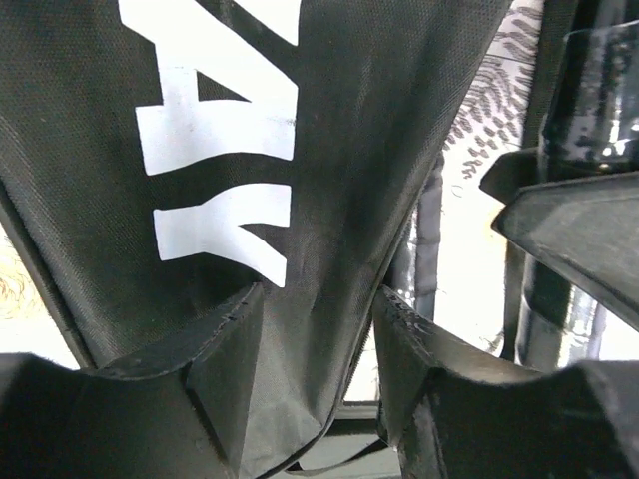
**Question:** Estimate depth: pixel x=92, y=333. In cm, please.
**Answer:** about 13.7 cm

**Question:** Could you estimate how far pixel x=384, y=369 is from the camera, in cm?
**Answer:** about 11.8 cm

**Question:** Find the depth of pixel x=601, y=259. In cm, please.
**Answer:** about 9.5 cm

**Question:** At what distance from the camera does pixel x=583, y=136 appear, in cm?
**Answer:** about 10.0 cm

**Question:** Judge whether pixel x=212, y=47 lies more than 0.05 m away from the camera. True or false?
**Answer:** true

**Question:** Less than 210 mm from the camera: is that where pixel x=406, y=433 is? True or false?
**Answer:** true

